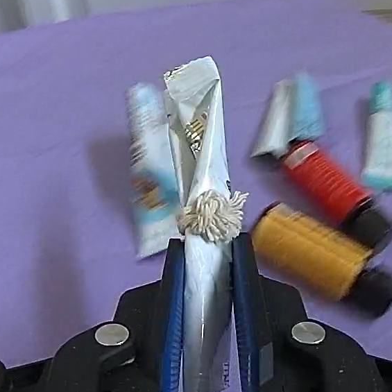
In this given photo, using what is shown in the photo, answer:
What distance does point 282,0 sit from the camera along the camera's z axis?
0.411m

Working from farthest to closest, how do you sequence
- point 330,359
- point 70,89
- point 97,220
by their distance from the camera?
1. point 70,89
2. point 97,220
3. point 330,359

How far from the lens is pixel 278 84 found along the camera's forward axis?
0.297 metres

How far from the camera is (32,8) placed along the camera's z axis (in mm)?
533

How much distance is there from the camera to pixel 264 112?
10.95 inches

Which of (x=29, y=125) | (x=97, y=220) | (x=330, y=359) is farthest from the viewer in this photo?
(x=29, y=125)

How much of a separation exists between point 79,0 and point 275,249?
1.681ft

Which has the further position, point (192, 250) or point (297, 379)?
point (192, 250)

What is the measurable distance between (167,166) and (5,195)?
106mm

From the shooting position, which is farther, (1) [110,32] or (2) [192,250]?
(1) [110,32]

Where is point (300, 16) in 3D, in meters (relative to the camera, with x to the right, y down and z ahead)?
(0.103, -0.175, 0.383)

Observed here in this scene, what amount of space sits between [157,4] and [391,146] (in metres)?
0.456

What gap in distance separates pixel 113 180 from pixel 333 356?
0.187 metres

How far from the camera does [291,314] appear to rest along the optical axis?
3.53 inches

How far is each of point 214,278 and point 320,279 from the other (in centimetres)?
8.4

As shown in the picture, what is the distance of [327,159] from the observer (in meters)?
0.215

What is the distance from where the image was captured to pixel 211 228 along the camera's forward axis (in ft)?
0.373

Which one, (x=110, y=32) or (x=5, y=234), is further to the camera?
(x=110, y=32)

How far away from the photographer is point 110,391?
7.2cm

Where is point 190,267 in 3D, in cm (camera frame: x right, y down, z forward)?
(-0.1, 1.9, 11.0)

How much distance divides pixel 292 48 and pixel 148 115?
0.569 ft

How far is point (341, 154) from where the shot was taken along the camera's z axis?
244mm

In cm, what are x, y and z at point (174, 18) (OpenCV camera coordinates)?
(-2.2, -17.1, 38.6)
